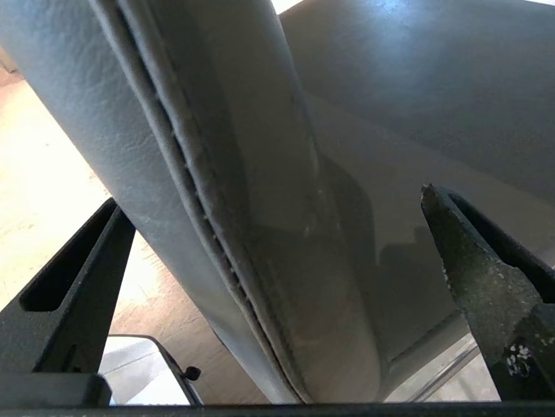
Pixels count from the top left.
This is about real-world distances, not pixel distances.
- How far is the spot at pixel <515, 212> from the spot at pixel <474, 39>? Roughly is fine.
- 195 mm
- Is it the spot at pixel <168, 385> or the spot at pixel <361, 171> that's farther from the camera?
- The spot at pixel <168, 385>
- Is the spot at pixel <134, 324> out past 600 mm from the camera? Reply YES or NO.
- YES
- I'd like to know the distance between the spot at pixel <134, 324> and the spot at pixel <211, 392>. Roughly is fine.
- 262 mm
